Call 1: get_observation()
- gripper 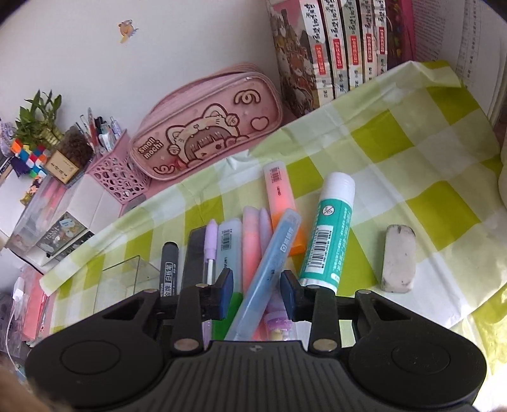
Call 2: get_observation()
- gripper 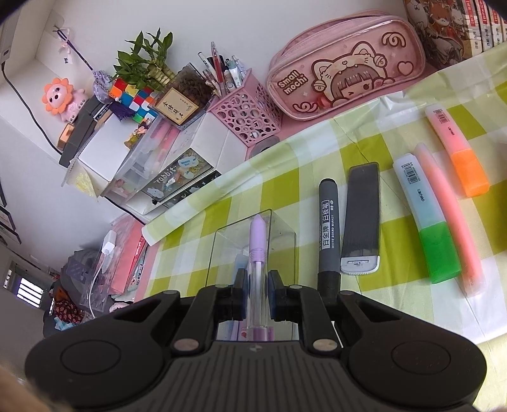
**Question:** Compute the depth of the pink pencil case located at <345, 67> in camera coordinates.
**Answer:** 0.223 m.

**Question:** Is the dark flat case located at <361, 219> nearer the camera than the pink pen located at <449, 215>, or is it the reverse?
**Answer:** The pink pen.

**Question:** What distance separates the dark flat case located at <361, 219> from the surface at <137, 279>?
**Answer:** 0.580 m.

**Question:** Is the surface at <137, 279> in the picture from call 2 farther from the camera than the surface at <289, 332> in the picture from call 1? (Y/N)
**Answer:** Y.

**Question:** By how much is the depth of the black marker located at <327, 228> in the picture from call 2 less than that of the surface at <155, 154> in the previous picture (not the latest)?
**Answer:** 0.111 m.

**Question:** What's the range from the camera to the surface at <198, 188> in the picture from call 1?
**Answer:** 0.291 m.

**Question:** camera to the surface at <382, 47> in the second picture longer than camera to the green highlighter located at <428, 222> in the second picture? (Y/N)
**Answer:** Y.

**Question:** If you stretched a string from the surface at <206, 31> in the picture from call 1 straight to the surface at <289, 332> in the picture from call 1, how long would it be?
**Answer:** 0.374 m.

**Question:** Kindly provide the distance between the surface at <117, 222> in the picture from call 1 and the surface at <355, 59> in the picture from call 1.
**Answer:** 0.343 m.

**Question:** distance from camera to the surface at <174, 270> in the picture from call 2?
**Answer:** 0.340 m.

